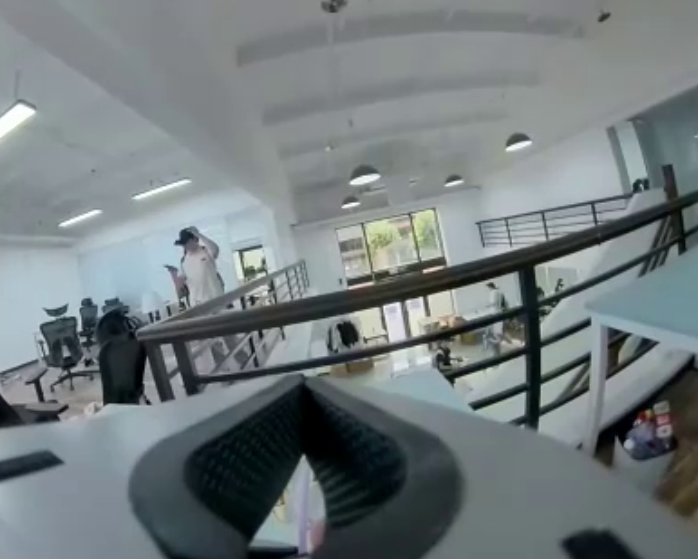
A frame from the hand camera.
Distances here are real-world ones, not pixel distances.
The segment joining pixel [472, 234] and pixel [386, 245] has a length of 2.586 meters.
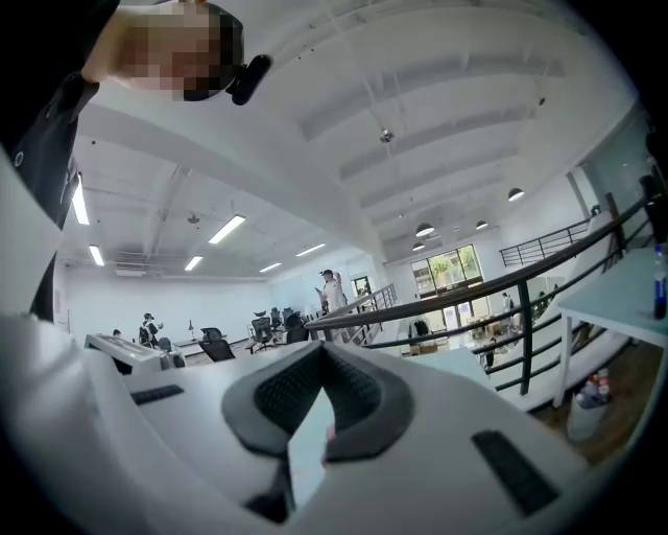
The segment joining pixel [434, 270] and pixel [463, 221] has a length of 2.667 meters.
